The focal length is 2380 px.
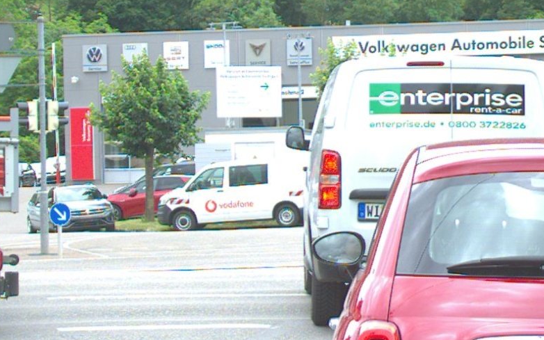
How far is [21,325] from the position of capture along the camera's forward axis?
17972 millimetres

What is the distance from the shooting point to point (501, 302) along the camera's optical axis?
7.08 metres

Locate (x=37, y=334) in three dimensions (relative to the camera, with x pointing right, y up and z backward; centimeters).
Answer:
(-166, -116, -1695)

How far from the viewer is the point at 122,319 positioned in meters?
18.6

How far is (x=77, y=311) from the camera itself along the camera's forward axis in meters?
19.2

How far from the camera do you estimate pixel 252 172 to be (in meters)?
67.9

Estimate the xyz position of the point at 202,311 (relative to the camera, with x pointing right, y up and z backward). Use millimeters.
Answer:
(-556, -1124, -19062)

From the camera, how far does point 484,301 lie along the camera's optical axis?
714cm

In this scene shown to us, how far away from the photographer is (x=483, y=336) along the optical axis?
277 inches

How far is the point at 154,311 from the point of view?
1893cm

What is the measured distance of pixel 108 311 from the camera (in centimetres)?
1910
